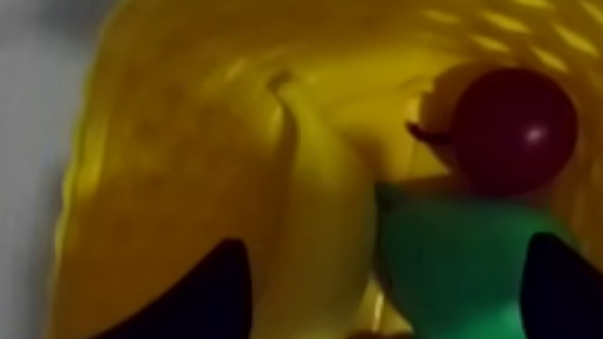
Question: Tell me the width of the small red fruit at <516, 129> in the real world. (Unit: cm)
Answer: 5.3

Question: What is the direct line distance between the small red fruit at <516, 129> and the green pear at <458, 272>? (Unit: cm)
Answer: 6.0

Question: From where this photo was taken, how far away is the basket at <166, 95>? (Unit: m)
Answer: 0.195

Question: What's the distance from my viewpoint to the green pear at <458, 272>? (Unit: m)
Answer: 0.207

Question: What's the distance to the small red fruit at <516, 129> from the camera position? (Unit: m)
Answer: 0.229

